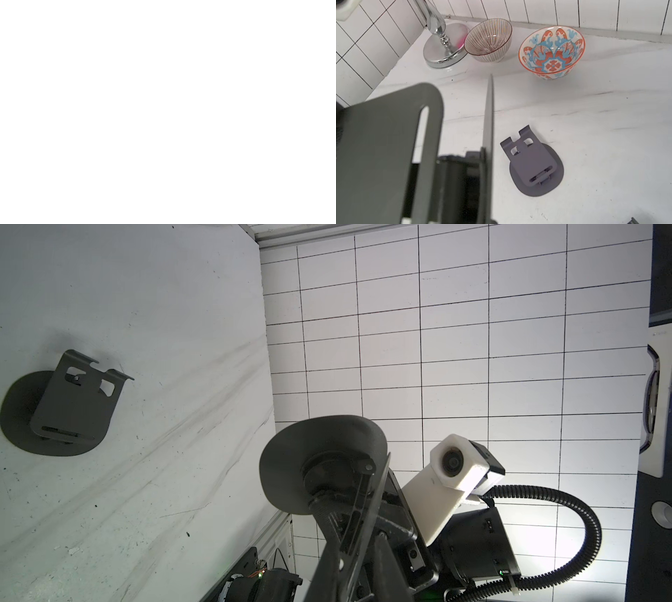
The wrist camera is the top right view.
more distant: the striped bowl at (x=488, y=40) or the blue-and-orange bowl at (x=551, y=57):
striped bowl
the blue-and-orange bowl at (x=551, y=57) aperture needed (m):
0.11
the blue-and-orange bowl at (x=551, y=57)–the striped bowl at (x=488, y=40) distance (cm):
16
